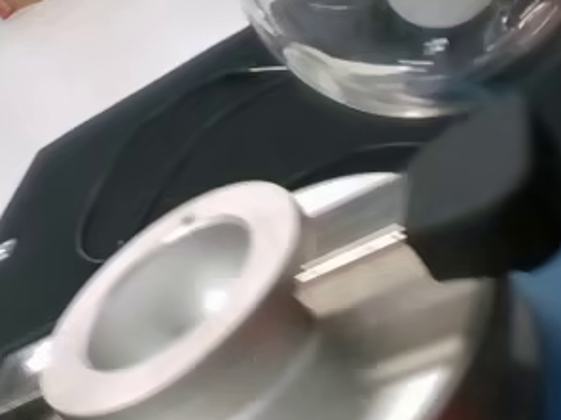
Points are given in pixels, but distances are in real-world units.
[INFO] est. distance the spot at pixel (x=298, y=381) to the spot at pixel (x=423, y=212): 4.7 centimetres.
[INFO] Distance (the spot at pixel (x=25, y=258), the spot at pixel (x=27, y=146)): 278.6 centimetres.
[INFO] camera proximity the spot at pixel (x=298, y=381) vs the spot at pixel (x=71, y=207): The spot at pixel (x=298, y=381).
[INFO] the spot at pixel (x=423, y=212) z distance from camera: 23.8 centimetres.
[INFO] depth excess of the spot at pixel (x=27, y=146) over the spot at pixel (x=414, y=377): 318.7 centimetres.
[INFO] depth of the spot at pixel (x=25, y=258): 71.6 centimetres.
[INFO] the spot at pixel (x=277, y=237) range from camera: 26.3 centimetres.
